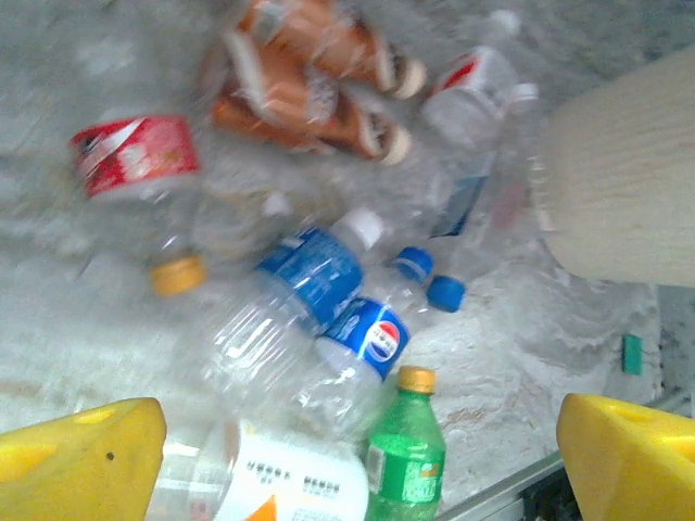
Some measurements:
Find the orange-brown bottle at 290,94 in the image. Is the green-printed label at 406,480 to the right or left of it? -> right
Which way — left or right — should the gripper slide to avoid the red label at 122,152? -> right
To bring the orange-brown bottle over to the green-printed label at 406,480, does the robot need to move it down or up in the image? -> down
